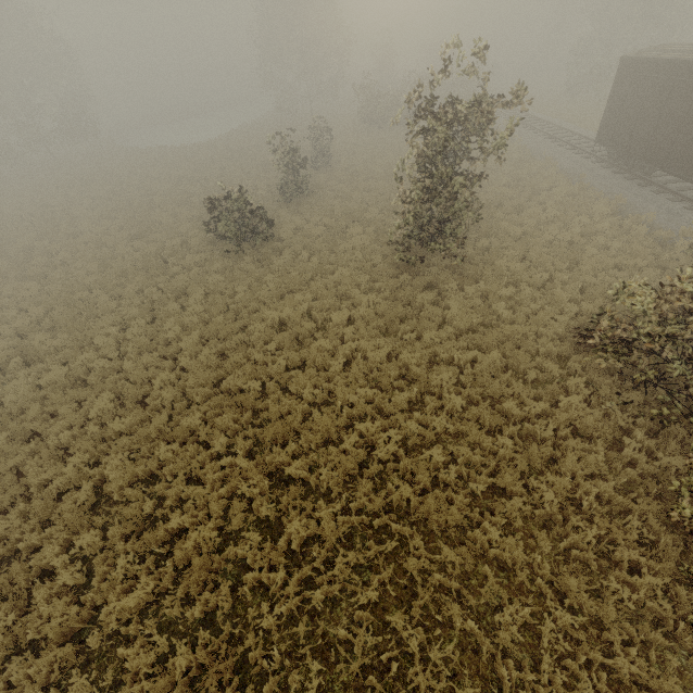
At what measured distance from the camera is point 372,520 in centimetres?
731

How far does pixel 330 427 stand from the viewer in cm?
859

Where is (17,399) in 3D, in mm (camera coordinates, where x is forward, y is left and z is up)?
(10729, 10138, -1623)

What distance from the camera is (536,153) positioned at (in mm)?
23135

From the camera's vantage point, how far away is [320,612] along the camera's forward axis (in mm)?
6240

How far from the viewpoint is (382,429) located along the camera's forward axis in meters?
8.83

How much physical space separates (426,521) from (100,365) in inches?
436

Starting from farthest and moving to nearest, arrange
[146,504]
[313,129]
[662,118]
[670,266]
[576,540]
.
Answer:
[313,129] → [662,118] → [670,266] → [146,504] → [576,540]

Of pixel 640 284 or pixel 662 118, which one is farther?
pixel 662 118

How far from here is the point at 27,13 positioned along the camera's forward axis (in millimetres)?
33466

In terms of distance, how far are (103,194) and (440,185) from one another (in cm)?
2825

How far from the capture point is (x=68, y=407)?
10.6 meters

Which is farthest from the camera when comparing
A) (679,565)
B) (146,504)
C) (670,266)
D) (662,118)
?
(662,118)

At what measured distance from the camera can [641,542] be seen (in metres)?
6.49

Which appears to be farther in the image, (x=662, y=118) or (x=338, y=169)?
(x=338, y=169)

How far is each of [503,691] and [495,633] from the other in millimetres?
685

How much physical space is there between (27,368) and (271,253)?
32.7 feet

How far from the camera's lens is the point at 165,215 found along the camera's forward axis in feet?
73.2

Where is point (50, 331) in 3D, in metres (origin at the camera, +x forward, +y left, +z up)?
(13.78, 11.73, 0.59)

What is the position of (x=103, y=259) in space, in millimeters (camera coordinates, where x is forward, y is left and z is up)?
(18314, 12786, 4612)

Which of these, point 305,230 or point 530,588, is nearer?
point 530,588
